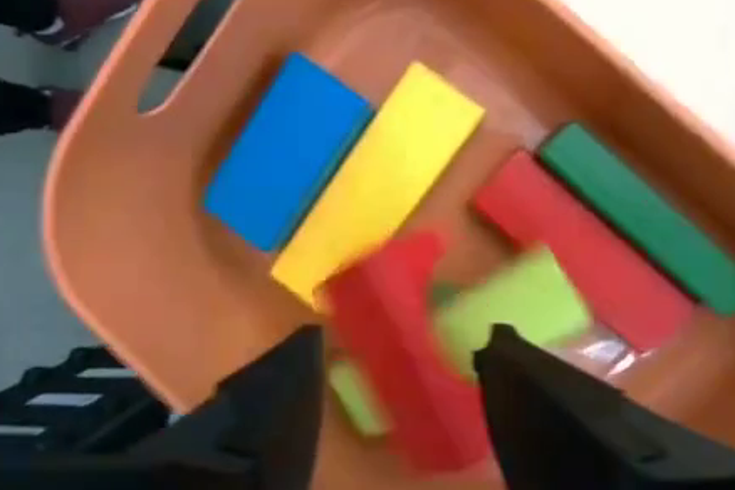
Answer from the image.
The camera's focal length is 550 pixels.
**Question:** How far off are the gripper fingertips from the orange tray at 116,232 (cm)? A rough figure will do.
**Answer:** Around 10cm, I'd say.

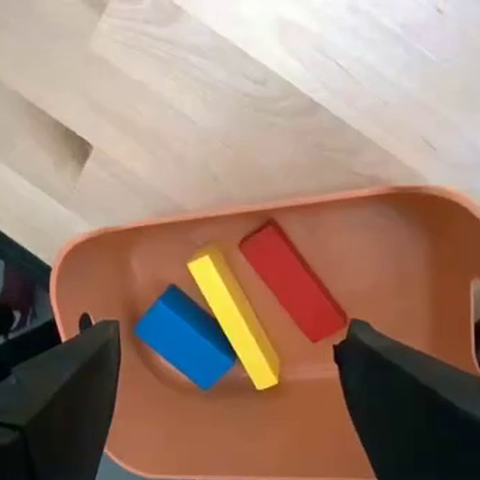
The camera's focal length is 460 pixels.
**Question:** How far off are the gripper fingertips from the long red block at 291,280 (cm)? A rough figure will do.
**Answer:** Around 17cm, I'd say.

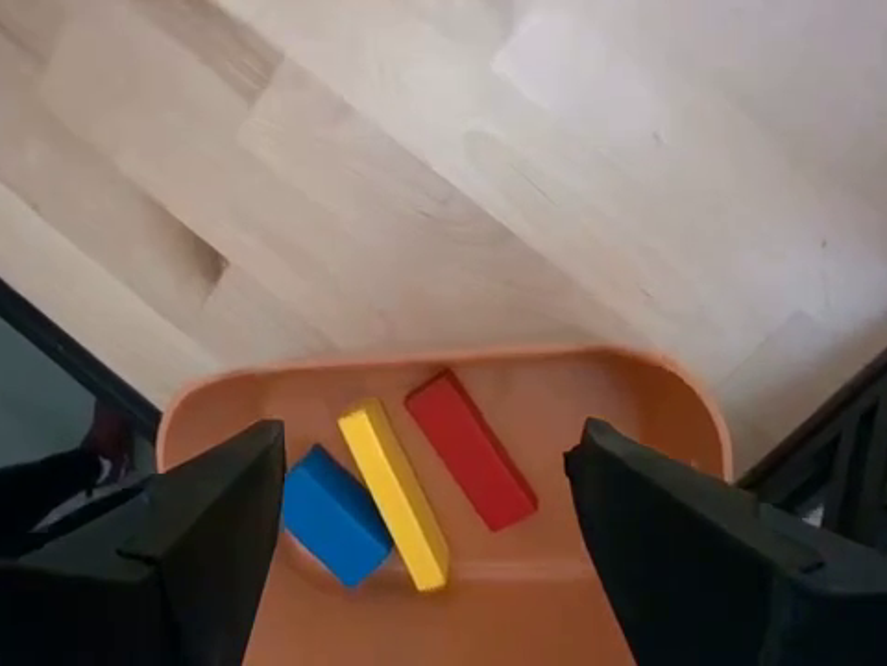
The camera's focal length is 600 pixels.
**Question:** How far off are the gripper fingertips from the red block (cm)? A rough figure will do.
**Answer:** Around 17cm, I'd say.

